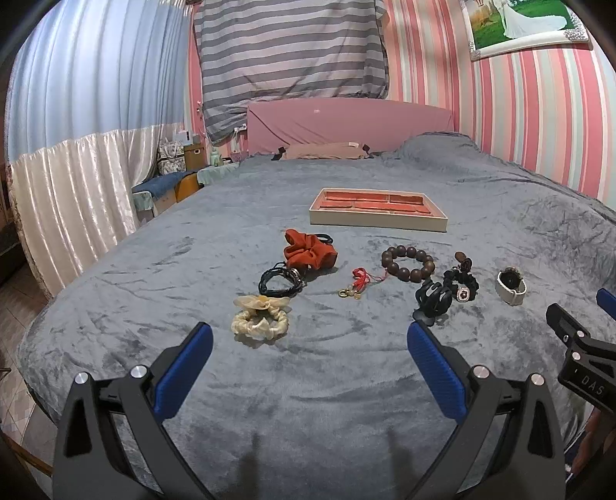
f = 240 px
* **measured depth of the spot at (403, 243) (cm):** 45.2
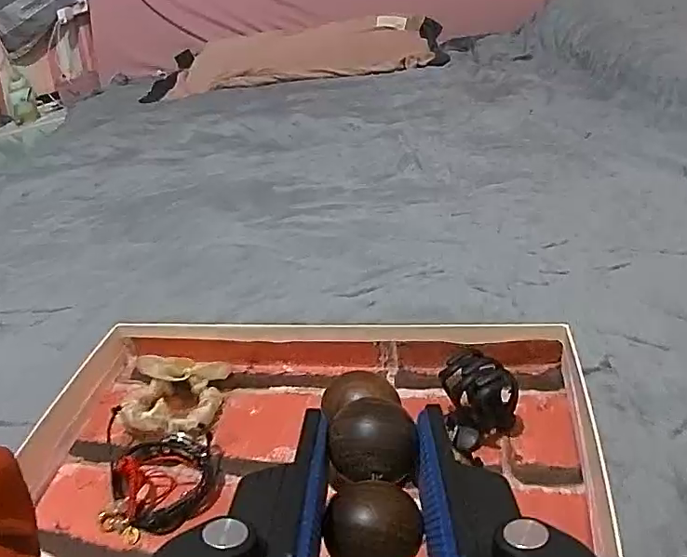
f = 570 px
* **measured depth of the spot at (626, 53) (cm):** 98.6
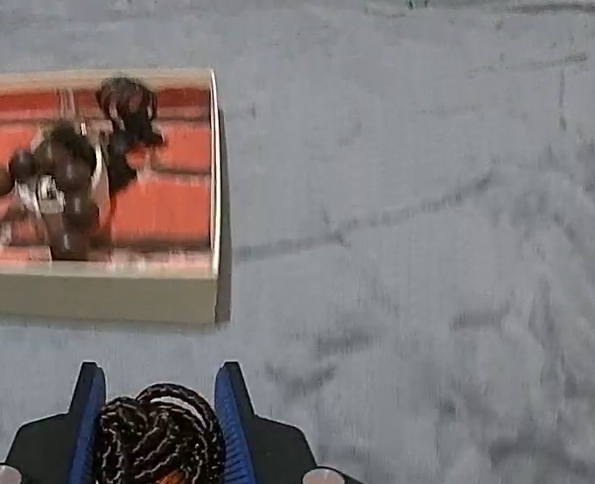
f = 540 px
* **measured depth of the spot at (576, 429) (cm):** 21.3
